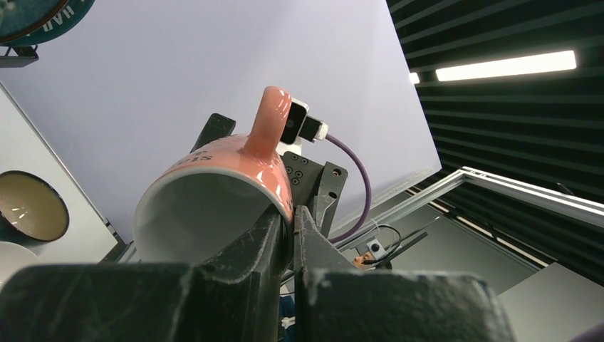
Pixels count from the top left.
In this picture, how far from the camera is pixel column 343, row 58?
Approximately 0.84 meters
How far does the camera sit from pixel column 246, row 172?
Approximately 0.12 meters
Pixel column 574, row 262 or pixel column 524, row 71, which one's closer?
Pixel column 524, row 71
